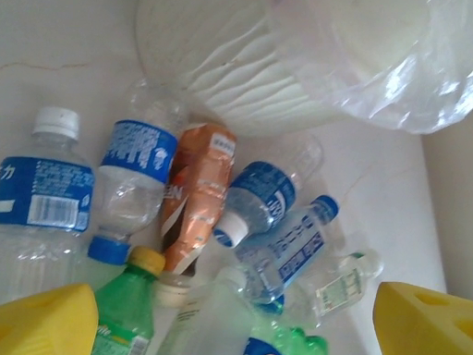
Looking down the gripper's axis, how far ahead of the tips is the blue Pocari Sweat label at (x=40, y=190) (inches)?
approx. 5.3 in

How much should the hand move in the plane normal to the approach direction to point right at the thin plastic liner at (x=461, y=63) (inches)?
4.1 in right, 1.7 in up

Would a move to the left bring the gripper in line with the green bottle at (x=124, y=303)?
yes

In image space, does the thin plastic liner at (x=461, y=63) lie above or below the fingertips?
above

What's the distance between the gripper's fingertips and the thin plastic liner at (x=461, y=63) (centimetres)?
approx. 15.2 cm

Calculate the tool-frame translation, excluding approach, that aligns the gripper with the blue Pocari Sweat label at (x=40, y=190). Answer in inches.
4.9 in left, 1.7 in down

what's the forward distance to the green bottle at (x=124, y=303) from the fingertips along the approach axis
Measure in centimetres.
approx. 13.1 cm

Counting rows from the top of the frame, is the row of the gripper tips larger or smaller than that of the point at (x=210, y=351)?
smaller

